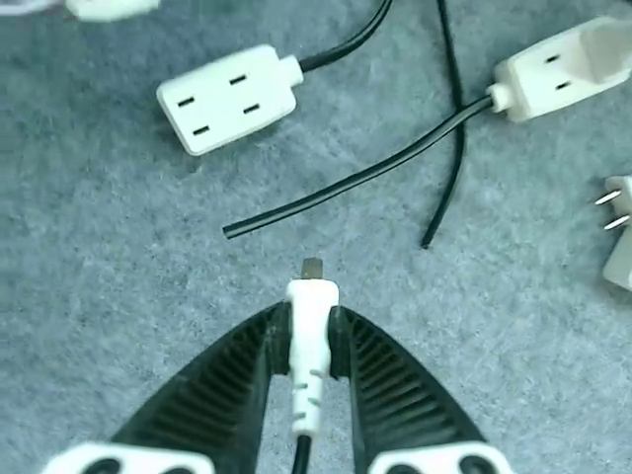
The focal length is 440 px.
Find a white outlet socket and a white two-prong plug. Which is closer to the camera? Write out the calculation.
White outlet socket: at (229, 97), depth: about 16.8 cm
White two-prong plug: at (311, 331), depth: about 12.1 cm
Compare the depths: 12.1 < 16.8
Closer: white two-prong plug
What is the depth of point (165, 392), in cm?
8.9
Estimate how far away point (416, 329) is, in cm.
21.0
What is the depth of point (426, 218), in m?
0.21
